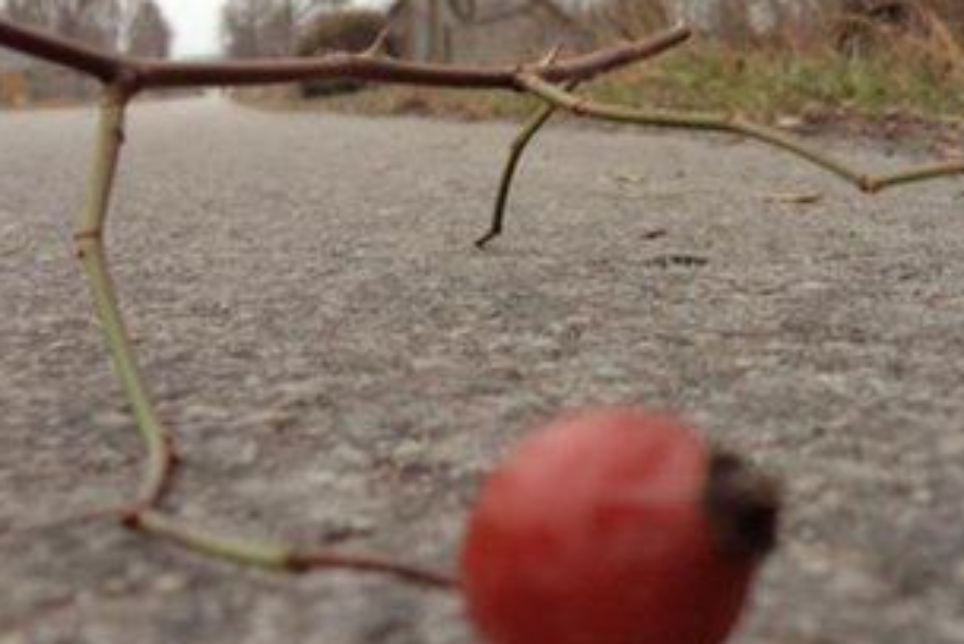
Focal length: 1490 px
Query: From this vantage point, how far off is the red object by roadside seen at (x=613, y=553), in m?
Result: 0.073
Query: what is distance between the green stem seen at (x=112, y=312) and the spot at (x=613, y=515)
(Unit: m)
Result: 0.038
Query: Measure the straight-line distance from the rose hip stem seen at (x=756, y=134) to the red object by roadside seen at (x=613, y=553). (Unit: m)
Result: 0.042
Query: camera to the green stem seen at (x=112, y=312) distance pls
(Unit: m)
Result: 0.094
